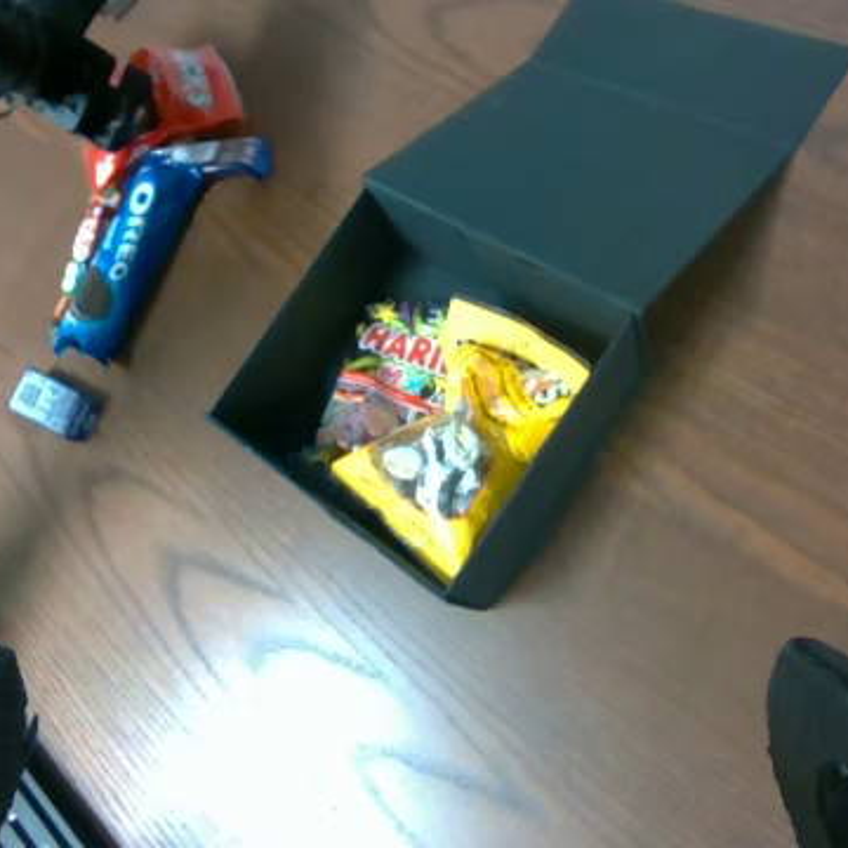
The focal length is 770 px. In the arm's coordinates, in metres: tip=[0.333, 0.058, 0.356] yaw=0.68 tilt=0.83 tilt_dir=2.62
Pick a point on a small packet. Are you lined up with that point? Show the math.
Small packet: at (436, 472)
Where the gripper would land if lowered straight down: (633, 684)
Offset right in the image ≈ -0.090 m
Offset up in the image ≈ 0.111 m
Image right, in the arm's axes = (cos(yaw), sin(yaw)) = (cos(0.68), sin(0.68)) = (0.778, 0.629)
Image up, in the arm's axes = (-sin(yaw), cos(yaw)) = (-0.629, 0.778)
Move = offset right × image right + offset up × image up = -0.090 × (0.778, 0.629) + 0.111 × (-0.629, 0.778) = (-0.140, 0.030) m
New position = tip + move = (0.333, 0.058) + (-0.140, 0.030) = (0.193, 0.088) m
Distance to move = √((-0.140)² + 0.030²) = 0.143 m
Lined up (within 0.02 m)? 0.143 ≥ 0.02, so no
